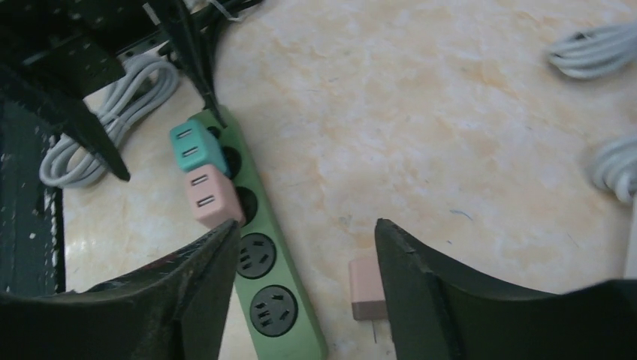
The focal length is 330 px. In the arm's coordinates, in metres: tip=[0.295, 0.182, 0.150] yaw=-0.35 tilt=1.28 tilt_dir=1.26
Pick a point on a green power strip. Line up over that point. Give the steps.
Green power strip: at (286, 334)
Where the gripper would land: (330, 270)
Error right in the image: about -0.031 m
Error up in the image: about -0.049 m
Image right, in the arm's axes = (cos(yaw), sin(yaw)) = (cos(-0.35), sin(-0.35)) = (0.939, -0.343)
Image up, in the arm's axes = (-sin(yaw), cos(yaw)) = (0.343, 0.939)
Move = error right * image right + error up * image up = -0.031 * (0.939, -0.343) + (-0.049) * (0.343, 0.939) = (-0.046, -0.035) m
New position = tip + move = (0.295, 0.182) + (-0.046, -0.035) = (0.249, 0.147) m
Distance to move = sqrt((-0.046)^2 + (-0.035)^2) = 0.058 m
Lined up before moving (within 0.02 m)? 0.058 >= 0.02, so no
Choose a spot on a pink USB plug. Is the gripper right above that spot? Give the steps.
Pink USB plug: at (215, 206)
Where the gripper would land: (330, 270)
Error right in the image: about -0.074 m
Error up in the image: about 0.034 m
Image right, in the arm's axes = (cos(yaw), sin(yaw)) = (cos(-0.35), sin(-0.35)) = (0.939, -0.343)
Image up, in the arm's axes = (-sin(yaw), cos(yaw)) = (0.343, 0.939)
Move = error right * image right + error up * image up = -0.074 * (0.939, -0.343) + 0.034 * (0.343, 0.939) = (-0.058, 0.057) m
New position = tip + move = (0.295, 0.182) + (-0.058, 0.057) = (0.237, 0.239) m
Distance to move = sqrt((-0.058)^2 + 0.057^2) = 0.081 m
Lined up (within 0.02 m)? 0.081 >= 0.02, so no
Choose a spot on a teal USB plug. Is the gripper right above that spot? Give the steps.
Teal USB plug: at (197, 151)
Where the gripper would land: (330, 270)
Error right in the image: about -0.094 m
Error up in the image: about 0.077 m
Image right, in the arm's axes = (cos(yaw), sin(yaw)) = (cos(-0.35), sin(-0.35)) = (0.939, -0.343)
Image up, in the arm's axes = (-sin(yaw), cos(yaw)) = (0.343, 0.939)
Move = error right * image right + error up * image up = -0.094 * (0.939, -0.343) + 0.077 * (0.343, 0.939) = (-0.062, 0.105) m
New position = tip + move = (0.295, 0.182) + (-0.062, 0.105) = (0.233, 0.287) m
Distance to move = sqrt((-0.062)^2 + 0.105^2) = 0.122 m
Lined up (within 0.02 m)? 0.122 >= 0.02, so no
